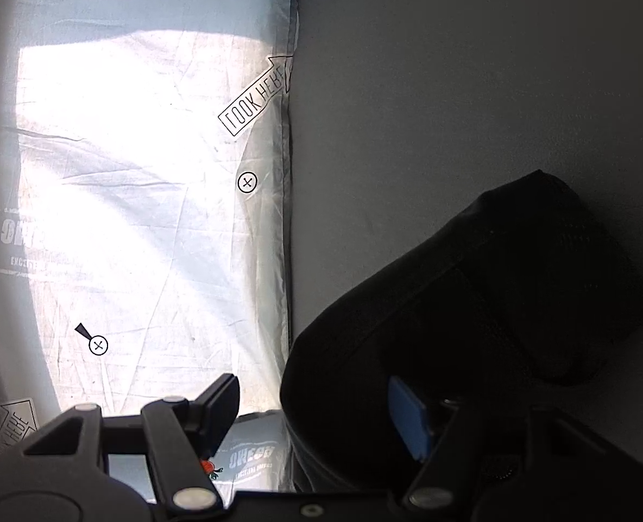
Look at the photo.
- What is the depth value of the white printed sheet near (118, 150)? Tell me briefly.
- Somewhere near 45.2 cm.
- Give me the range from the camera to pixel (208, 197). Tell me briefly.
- Estimated at 53.4 cm.
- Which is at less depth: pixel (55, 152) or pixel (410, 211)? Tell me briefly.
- It looks like pixel (410, 211) is nearer.
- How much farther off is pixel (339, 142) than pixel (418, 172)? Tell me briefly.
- Approximately 10.5 cm.
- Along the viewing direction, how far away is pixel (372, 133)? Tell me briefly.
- 38.2 cm, roughly.
